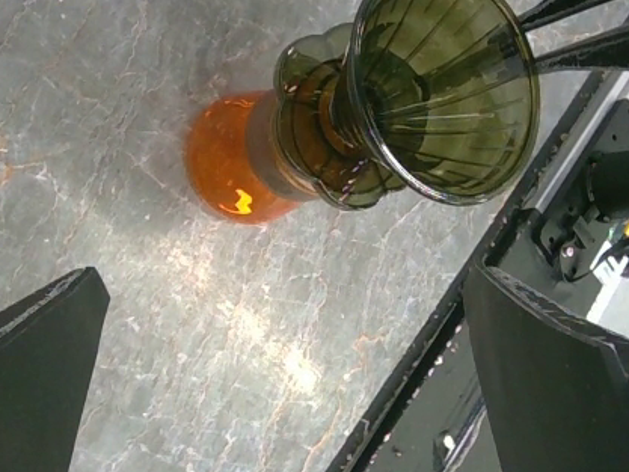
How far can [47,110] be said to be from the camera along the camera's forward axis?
0.384 metres

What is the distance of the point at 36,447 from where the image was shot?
109 millimetres

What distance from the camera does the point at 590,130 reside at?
63.7cm

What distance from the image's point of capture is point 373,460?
0.496m

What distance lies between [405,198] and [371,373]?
13.8cm

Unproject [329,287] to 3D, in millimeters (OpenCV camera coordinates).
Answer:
(10, 37, 483)

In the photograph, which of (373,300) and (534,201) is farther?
(534,201)

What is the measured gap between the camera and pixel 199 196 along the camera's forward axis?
42.6cm

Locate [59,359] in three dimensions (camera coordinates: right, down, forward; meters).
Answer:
(-0.047, 0.023, 0.119)

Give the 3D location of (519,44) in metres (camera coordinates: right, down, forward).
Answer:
(0.094, -0.088, 0.298)

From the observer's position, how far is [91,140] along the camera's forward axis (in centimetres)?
39.7

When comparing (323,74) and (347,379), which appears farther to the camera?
(347,379)

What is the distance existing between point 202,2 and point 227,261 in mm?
179

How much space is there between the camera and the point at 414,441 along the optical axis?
51.5 centimetres

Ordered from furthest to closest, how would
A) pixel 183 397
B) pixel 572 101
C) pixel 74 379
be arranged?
pixel 572 101 > pixel 183 397 > pixel 74 379

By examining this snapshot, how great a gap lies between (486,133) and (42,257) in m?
0.259

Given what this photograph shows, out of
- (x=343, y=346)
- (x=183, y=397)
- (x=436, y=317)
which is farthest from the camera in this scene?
(x=436, y=317)

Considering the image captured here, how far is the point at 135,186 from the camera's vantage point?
0.410 m

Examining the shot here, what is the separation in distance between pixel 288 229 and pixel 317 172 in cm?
16.9

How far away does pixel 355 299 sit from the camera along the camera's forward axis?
0.494 meters

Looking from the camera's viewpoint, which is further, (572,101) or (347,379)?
(572,101)

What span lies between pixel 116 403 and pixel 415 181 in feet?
0.791

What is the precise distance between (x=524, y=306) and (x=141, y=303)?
329 millimetres
